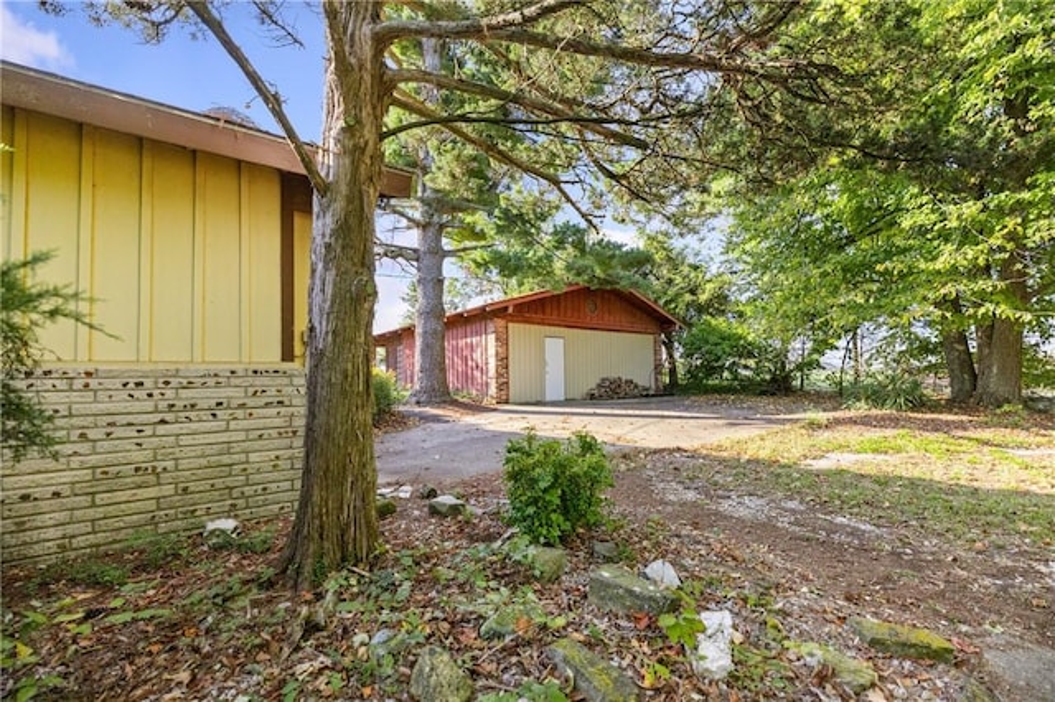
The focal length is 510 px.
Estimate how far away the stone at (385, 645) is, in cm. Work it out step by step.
Edges: (368, 649), (407, 636)
Real span ≈ 17.3 cm
Apparent span = √((407 - 368)² + (649 - 636)²) = 41 px
Depth = focal length · real span / apparent span = 510 · 17.3 / 41 = 215.2 cm
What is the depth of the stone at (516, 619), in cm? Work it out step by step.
Edges: (480, 628), (544, 618)
Real span ≈ 28.4 cm
Apparent span = √((544 - 480)² + (628 - 618)²) = 65 px
Depth = focal length · real span / apparent span = 510 · 28.4 / 65 = 222.8 cm
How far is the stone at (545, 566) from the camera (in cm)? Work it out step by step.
Edges: (528, 563), (567, 563)
Real span ≈ 20.6 cm
Apparent span = 567 - 528 = 39 px
Depth = focal length · real span / apparent span = 510 · 20.6 / 39 = 269.4 cm
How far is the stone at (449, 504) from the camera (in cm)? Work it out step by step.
Edges: (427, 507), (466, 505)
Real span ≈ 28.1 cm
Apparent span = √((466 - 427)² + (507 - 505)²) = 39 px
Depth = focal length · real span / apparent span = 510 · 28.1 / 39 = 367.5 cm
